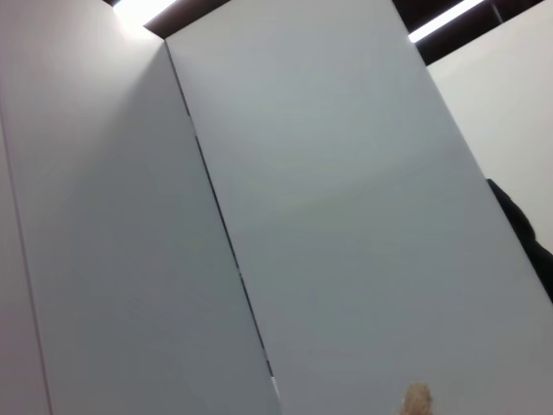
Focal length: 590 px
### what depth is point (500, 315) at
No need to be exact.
85cm.

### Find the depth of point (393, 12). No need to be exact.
100cm.

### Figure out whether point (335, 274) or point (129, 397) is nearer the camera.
Point (129, 397).

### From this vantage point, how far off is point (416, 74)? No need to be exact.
96cm.

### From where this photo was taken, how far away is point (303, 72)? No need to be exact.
104cm.

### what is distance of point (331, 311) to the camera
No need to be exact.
95cm.

